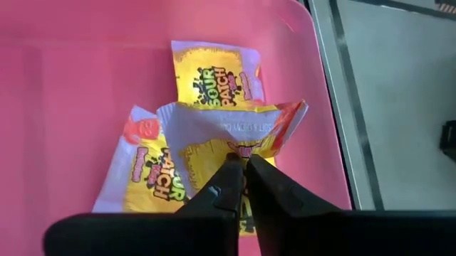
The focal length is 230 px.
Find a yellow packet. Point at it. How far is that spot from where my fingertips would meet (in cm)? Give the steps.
Where the fingertips would meet: at (249, 166), depth ≈ 10.9 cm
Yellow packet: at (246, 131), depth ≈ 10.1 cm
Ahead = object depth - fingertip depth = 10.1 - 10.9 = -0.8 cm
Right of the fingertips ≈ -0.2 cm
Down from the fingertips ≈ -1.7 cm
Total distance = √(ahead² + right² + down²) = √((-0.8)² + (-0.2)² + (-1.7)²) = 1.9 cm
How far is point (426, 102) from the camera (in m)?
1.73
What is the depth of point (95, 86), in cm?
17.7
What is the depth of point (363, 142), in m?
1.43
